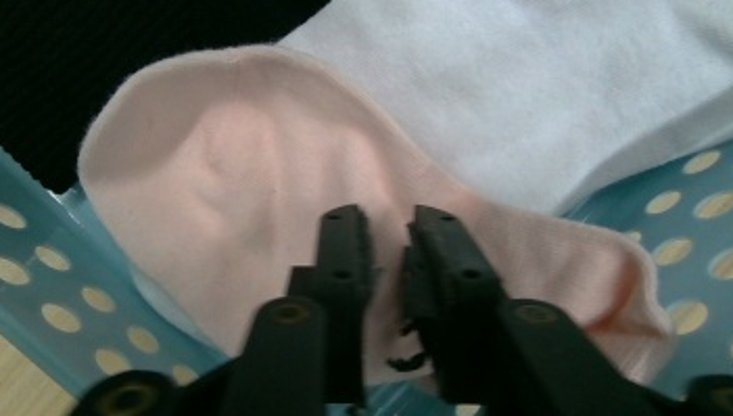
depth from camera for the white cloth seen at (556, 65)
Roughly is fine.
117 mm.
Is the gap between the camera and the pale pink cotton sock seen at (251, 191) smaller than 70 mm?
No.
what depth is the spot at pixel (61, 132) at
Roughly is fine.
122 mm.
Camera-to-spot at pixel (195, 291) range? Roughly is fine.
102 mm.
Range to the spot at pixel (475, 389)? Roughly is fine.
77 mm.
camera to the spot at pixel (406, 9) distance pls
Roughly is fine.
113 mm.
Which has the larger distance to the camera, the spot at pixel (44, 61) or the spot at pixel (358, 162)?
The spot at pixel (44, 61).
In this photo, does the spot at pixel (596, 143) lie less than 77 mm from the point the shot was taken from?
No.
